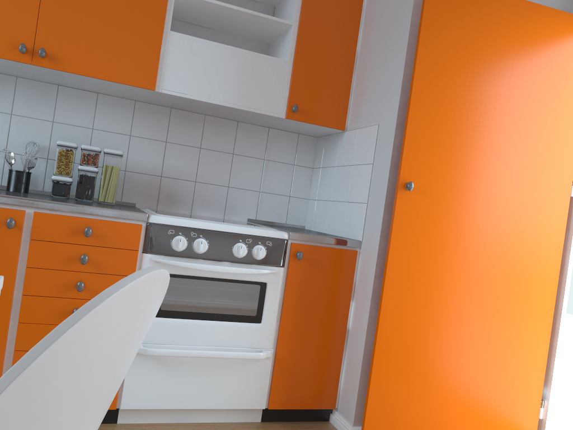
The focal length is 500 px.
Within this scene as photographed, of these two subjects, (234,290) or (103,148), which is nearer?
(234,290)

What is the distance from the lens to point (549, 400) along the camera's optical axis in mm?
2284

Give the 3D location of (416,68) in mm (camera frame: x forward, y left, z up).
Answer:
(2073, -606, 588)

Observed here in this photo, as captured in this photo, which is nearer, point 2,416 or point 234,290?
point 2,416

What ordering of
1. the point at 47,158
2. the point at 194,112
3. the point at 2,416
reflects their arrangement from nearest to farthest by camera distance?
the point at 2,416, the point at 47,158, the point at 194,112

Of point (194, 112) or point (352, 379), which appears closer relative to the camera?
point (352, 379)

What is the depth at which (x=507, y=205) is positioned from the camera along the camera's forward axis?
86.9 inches

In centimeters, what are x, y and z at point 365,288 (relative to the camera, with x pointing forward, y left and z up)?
(224, -42, -35)

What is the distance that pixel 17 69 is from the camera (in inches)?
87.9

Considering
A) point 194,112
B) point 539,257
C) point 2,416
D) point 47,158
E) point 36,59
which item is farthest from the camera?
point 194,112

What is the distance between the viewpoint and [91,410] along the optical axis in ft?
1.75

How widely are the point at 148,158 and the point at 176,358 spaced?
3.57 ft

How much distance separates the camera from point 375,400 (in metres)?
2.08

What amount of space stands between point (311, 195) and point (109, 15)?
1419 millimetres

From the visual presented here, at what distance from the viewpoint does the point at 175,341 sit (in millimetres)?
2045

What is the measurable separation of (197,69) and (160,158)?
0.55 meters

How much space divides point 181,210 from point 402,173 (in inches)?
48.1

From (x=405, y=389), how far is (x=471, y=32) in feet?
5.10

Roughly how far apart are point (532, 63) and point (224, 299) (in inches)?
67.7

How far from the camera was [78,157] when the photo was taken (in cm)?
251

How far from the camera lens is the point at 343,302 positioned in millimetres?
2297

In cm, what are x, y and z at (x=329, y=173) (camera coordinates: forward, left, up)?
(273, -32, 20)

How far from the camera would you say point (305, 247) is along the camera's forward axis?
7.28ft
